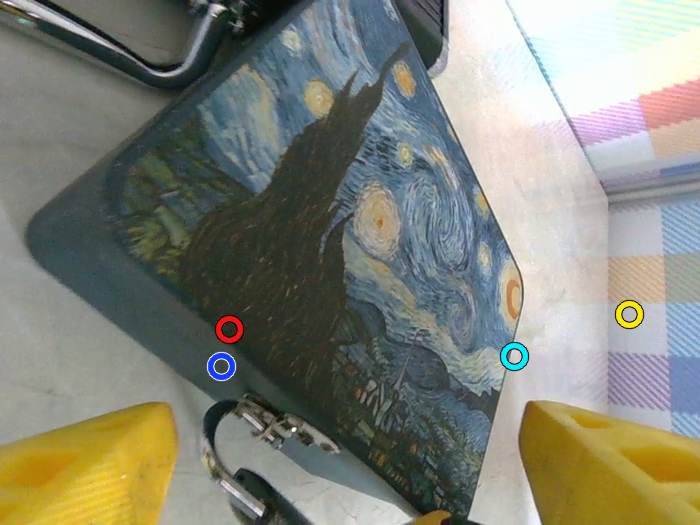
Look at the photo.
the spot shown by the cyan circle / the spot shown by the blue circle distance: 35.1 cm.
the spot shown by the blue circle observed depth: 11.6 cm.
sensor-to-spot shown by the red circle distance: 9.5 cm.
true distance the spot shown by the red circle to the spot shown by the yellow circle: 83.9 cm.
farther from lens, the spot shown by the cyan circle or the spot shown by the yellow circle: The spot shown by the yellow circle.
